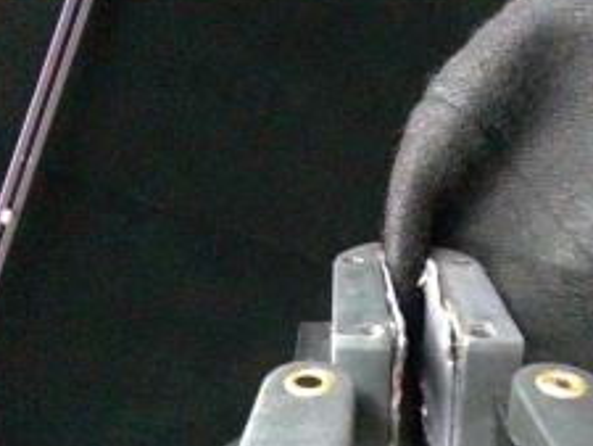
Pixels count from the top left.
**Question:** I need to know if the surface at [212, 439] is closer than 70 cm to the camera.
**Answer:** nope

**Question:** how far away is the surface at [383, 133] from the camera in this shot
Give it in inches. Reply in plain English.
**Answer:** The surface at [383, 133] has a depth from the camera of 50.4 in.

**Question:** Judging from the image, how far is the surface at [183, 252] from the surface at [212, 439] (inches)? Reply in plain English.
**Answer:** Between the surface at [183, 252] and the surface at [212, 439], the distance is 18.8 in.

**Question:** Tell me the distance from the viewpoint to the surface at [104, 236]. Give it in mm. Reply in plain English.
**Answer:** In this image, the depth of the surface at [104, 236] is roughly 1169 mm.

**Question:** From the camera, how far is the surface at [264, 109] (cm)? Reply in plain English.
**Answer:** In this image, the depth of the surface at [264, 109] is roughly 119.6 cm.

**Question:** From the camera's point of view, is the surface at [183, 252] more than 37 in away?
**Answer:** yep

